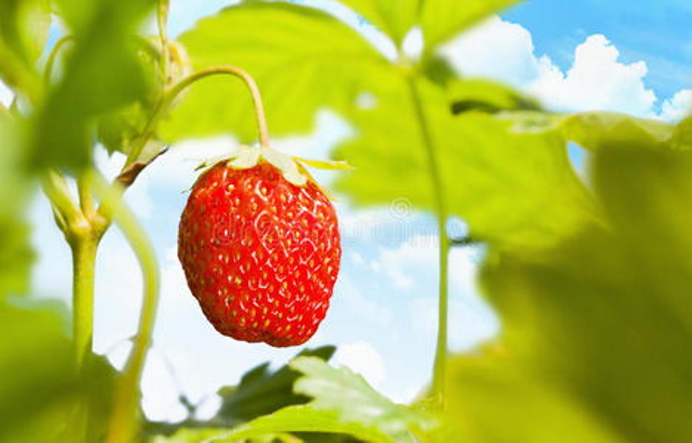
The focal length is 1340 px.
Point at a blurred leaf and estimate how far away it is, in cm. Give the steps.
Position in the image: (469, 170)
Opposite edges: (339, 146), (593, 211)
Size in the image = sqrt((593 - 339)**2 + (211 - 146)**2) = 262 px
Physical size ~ 5.1 cm
Distance = focal length * physical size / size in the image = 1340 * 5.1 / 262 = 26.1 cm
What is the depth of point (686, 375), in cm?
11.1
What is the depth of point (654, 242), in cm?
11.1
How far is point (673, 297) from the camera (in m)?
0.11
